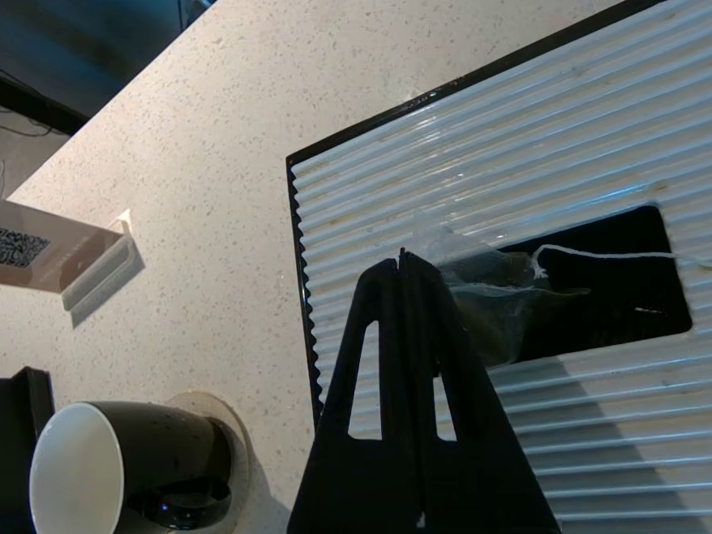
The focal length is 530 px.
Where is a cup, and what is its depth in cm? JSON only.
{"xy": [132, 459], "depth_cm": 28.6}
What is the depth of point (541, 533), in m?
0.067
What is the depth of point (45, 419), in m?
0.474
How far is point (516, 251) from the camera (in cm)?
13.4
